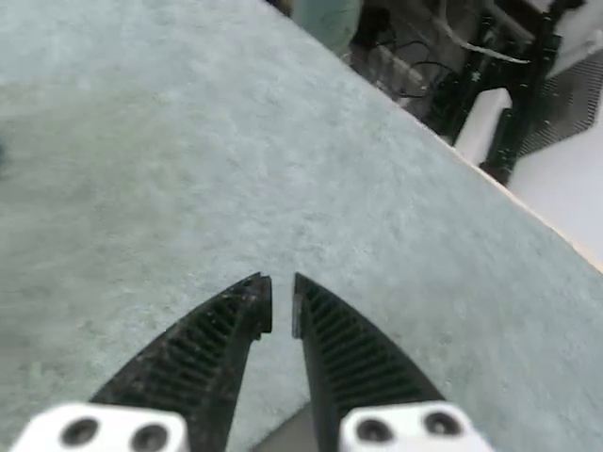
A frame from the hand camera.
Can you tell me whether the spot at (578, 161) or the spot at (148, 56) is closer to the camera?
The spot at (148, 56).

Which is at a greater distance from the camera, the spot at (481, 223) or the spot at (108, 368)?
The spot at (481, 223).

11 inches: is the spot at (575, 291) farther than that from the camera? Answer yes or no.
Yes.

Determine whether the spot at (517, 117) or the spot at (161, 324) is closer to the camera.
The spot at (161, 324).

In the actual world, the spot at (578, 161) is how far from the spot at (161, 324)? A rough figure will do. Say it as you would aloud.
Thirty-two inches.

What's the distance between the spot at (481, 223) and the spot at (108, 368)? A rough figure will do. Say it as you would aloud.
Twelve inches.

